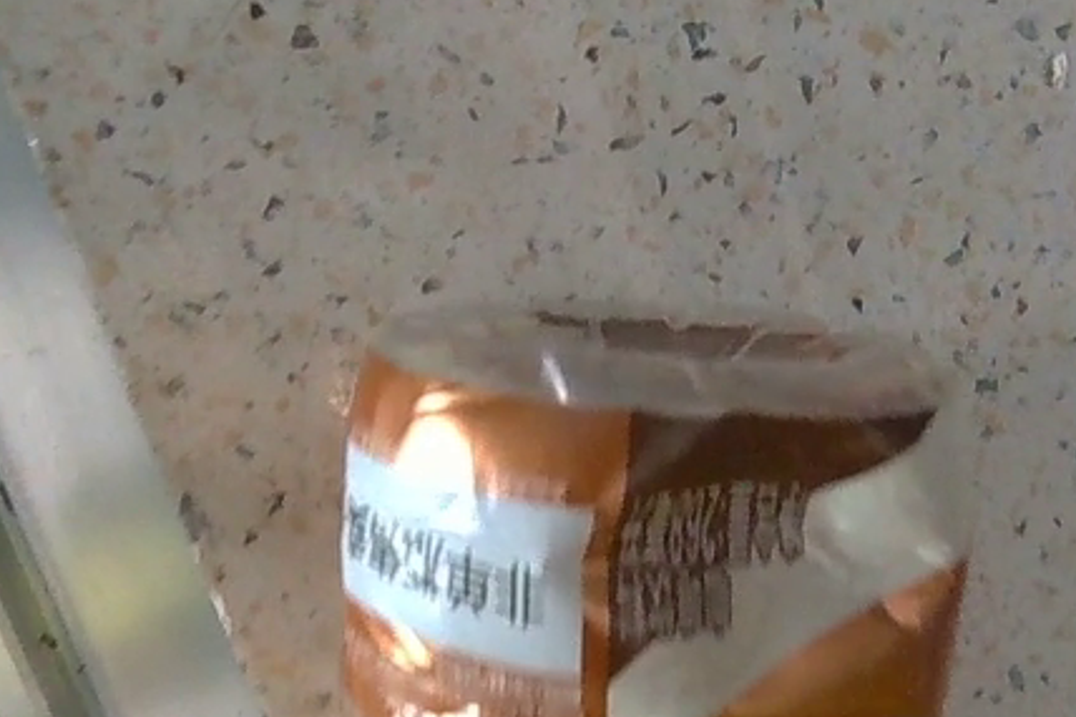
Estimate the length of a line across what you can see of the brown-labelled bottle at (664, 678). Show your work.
Physical size ≈ 5.3 cm
Edge pixels: (343, 678), (946, 678)
Apparent size = 946 - 343 = 603 px
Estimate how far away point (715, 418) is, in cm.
7.3
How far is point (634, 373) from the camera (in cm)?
7.6
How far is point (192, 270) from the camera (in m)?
0.123
